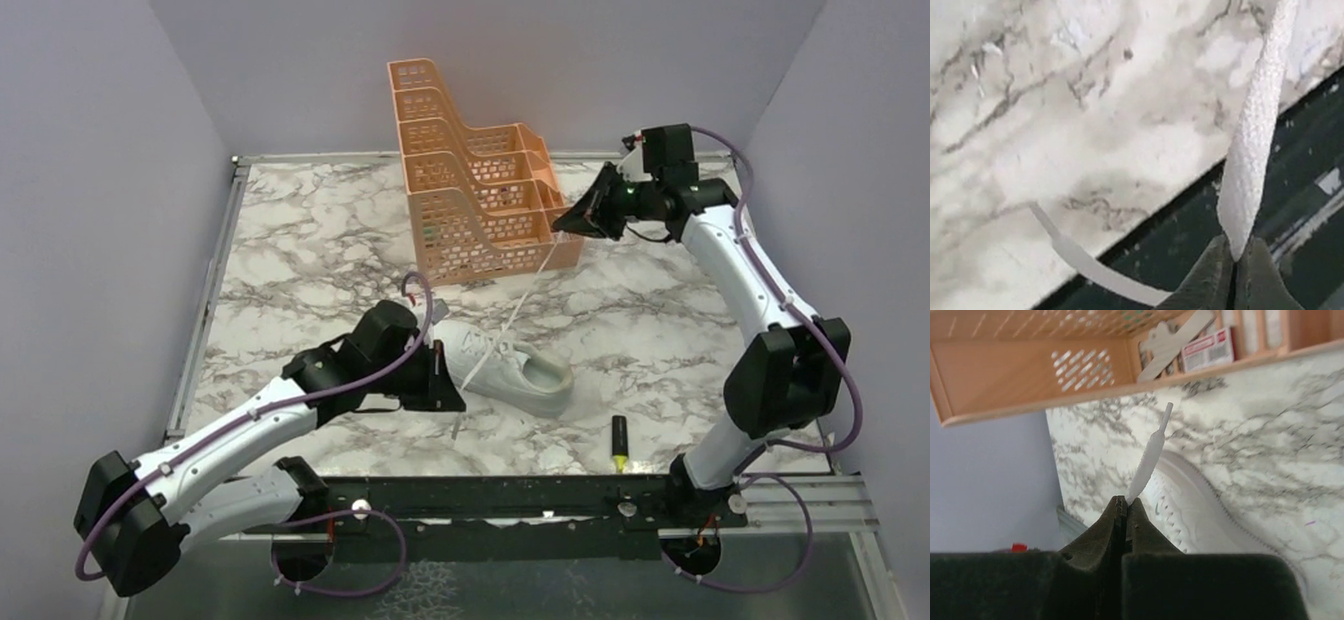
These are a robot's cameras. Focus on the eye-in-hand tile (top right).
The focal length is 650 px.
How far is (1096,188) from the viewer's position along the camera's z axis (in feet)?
0.915

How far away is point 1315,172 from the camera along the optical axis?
350mm

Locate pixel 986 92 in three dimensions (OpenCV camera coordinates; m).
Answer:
(-0.051, -0.022, 0.244)

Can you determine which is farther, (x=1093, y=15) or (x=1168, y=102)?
(x=1168, y=102)

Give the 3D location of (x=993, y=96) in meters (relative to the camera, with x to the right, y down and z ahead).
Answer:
(-0.049, -0.020, 0.246)

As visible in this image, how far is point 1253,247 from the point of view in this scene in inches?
5.23

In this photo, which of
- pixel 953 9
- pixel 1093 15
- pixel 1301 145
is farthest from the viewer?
pixel 1301 145

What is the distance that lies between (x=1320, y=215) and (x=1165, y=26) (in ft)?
0.498

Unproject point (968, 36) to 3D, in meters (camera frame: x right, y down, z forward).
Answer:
(-0.055, -0.040, 0.236)

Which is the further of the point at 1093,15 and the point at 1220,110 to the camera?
the point at 1220,110

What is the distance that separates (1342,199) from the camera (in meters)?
0.364

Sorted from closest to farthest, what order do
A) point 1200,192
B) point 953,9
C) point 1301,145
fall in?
point 953,9, point 1200,192, point 1301,145

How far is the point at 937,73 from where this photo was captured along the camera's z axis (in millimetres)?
234

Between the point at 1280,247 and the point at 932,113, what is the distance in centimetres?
19.2

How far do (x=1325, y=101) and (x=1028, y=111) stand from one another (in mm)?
164

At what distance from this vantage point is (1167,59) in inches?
10.99

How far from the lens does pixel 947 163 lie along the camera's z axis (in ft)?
0.801

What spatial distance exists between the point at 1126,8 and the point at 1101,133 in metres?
0.051

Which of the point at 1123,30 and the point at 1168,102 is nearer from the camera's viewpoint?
the point at 1123,30

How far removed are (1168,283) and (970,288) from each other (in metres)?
0.094

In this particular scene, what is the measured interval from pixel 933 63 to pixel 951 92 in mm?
11

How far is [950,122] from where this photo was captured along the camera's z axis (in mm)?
240

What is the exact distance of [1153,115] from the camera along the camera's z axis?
11.14 inches
